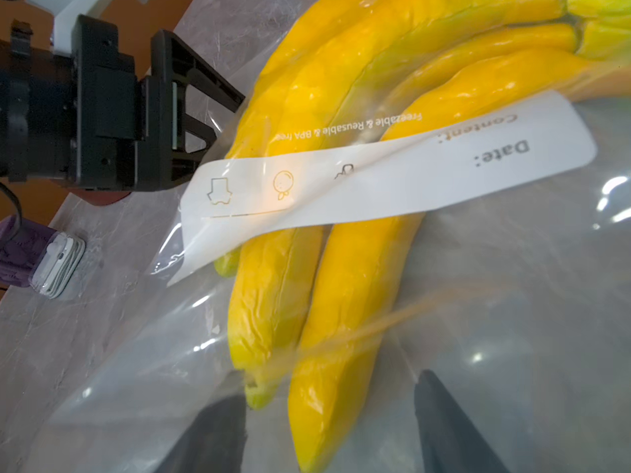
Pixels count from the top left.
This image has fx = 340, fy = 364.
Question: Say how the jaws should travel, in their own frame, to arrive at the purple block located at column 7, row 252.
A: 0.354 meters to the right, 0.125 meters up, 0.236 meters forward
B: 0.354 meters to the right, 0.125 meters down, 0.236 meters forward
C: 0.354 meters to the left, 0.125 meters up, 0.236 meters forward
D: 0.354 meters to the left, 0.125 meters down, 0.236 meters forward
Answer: D

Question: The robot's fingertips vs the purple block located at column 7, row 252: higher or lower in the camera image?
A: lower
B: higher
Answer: A

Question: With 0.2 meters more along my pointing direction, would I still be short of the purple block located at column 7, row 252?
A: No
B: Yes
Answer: B

